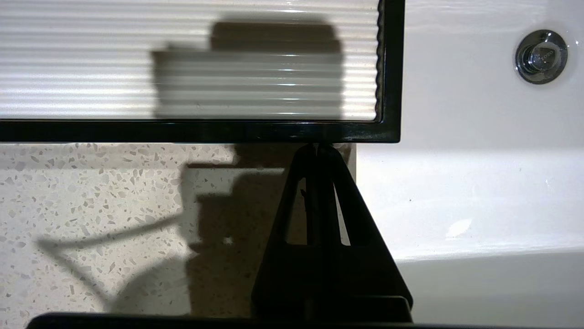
Tell me which of the sink at pixel x=478, y=192 and the counter at pixel x=91, y=205 is more distant from the lens.
Answer:
The sink
does the box at pixel x=91, y=68 sit closer to the lens than the surface at x=56, y=195 does
True or false?
Answer:
True
Answer this for the image: the surface at x=147, y=152 closer to the camera than the surface at x=75, y=23? True or false?
Answer:
False
Ranking the surface at x=467, y=178 and the surface at x=91, y=205 by distance from the camera, which comes out farther?
Answer:
The surface at x=467, y=178
Depth to the surface at x=430, y=222, please. Report lengths in mm.
Answer:
318 millimeters
Range to the surface at x=228, y=289 (mm)?
Answer:
187 millimeters
What's the 3D distance the surface at x=91, y=205 to the box at pixel x=91, y=68 (mm)?
Answer:
108 millimeters
